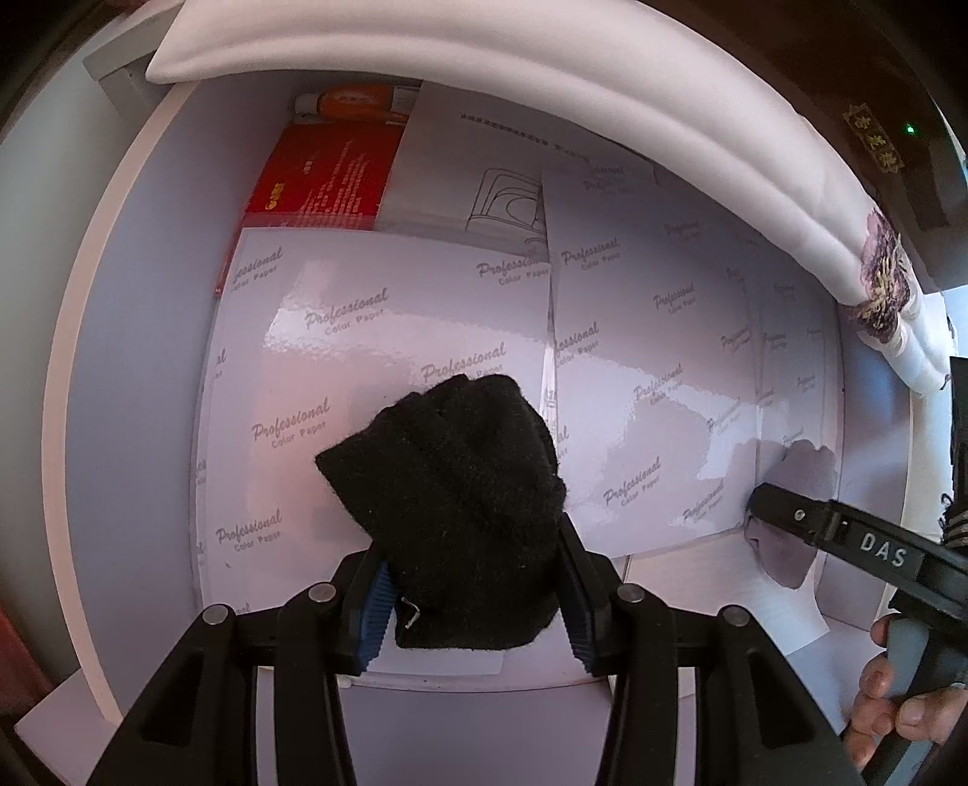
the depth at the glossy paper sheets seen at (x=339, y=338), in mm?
156 mm
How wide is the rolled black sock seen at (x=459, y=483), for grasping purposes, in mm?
54 mm
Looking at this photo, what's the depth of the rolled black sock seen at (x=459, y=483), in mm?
103 mm
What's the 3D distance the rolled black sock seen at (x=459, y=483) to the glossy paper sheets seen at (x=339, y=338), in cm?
9.4 cm
